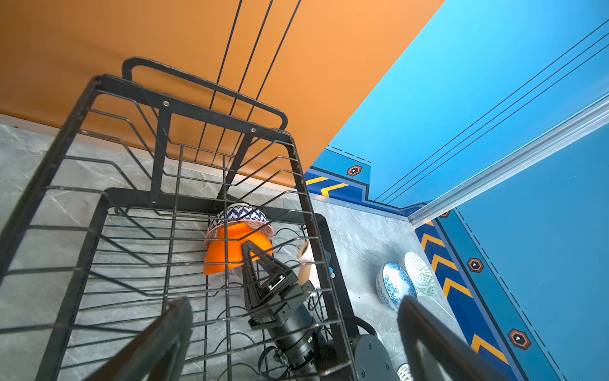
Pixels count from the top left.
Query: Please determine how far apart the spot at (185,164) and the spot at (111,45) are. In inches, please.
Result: about 9.0 inches
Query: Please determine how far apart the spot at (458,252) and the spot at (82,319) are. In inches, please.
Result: about 39.2 inches
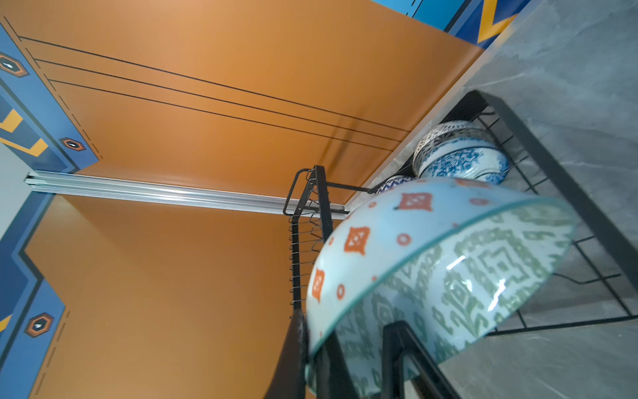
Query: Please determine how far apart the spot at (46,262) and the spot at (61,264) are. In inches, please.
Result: about 1.3 inches
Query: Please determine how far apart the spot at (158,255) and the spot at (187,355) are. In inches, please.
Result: about 10.4 inches
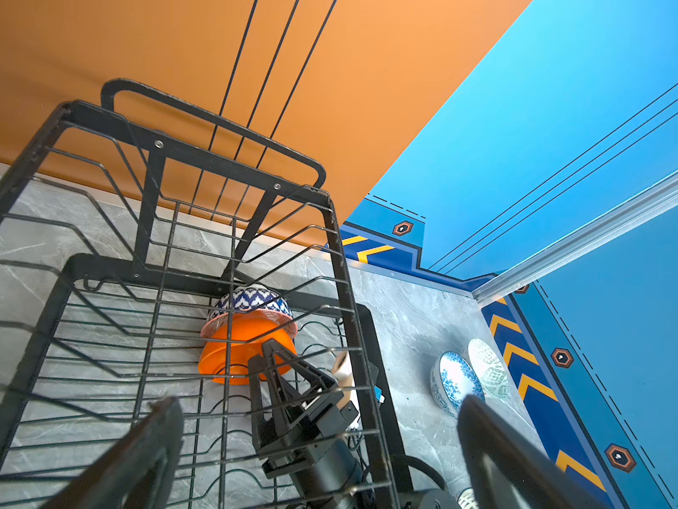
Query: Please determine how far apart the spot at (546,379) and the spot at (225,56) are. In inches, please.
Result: about 37.8 inches
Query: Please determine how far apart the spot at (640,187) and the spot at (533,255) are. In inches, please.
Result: about 9.7 inches
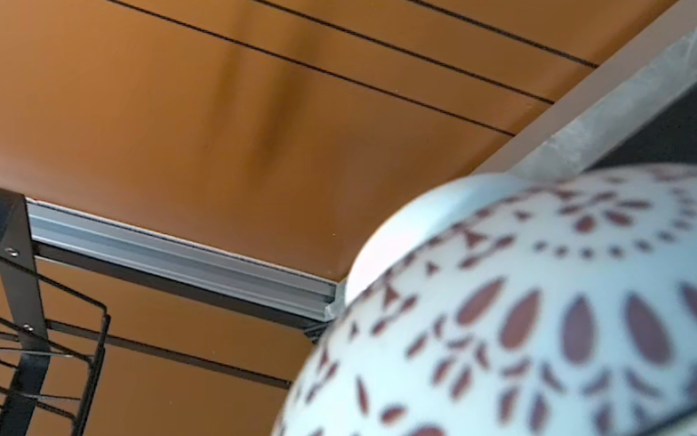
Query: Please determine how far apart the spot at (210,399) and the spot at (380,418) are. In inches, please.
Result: about 23.4 inches
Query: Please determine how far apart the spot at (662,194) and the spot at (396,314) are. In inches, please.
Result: about 1.2 inches
